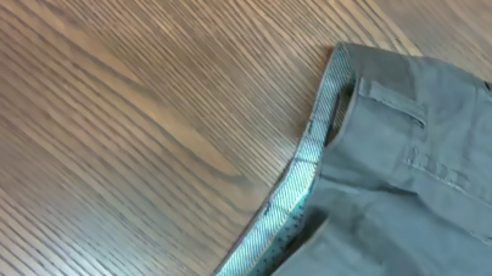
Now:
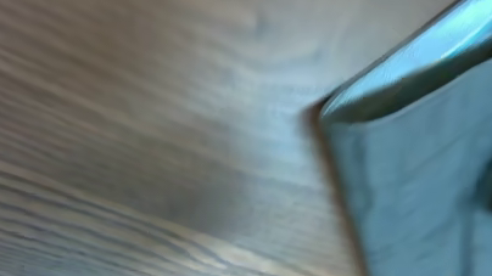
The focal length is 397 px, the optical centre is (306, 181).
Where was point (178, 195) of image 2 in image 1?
[413, 13]
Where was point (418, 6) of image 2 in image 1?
out of view
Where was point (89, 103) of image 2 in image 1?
out of view
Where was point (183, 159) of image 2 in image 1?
out of view
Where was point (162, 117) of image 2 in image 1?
out of view
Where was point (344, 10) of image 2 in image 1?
out of view
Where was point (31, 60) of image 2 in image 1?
out of view
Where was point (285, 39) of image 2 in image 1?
out of view
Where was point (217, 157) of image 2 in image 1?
out of view
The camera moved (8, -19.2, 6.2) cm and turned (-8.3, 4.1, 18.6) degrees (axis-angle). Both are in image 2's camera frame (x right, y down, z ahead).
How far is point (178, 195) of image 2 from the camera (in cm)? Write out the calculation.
Match in image 1: (413, 13)
Lens distortion: small
Without the rotation = (413, 13) rotated by (8.3, -4.1, -18.6) degrees = (318, -80)
Disparity in y = -80 - 195 = -275 px
Pixels from centre = -80 - 181 = -261 px
Depth = (focal length * move down - pixels from centre * move ahead) / disparity = (397 * (-19.2) - (-261) * 6.2) / (-275) = (-7622.4 - (-1618.2)) / (-275) = -6004.2 / (-275) = 21.8 cm
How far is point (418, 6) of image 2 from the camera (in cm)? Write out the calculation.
Match in image 1: out of view, so can't triangulate
Estimated depth ≈ 23.2 cm
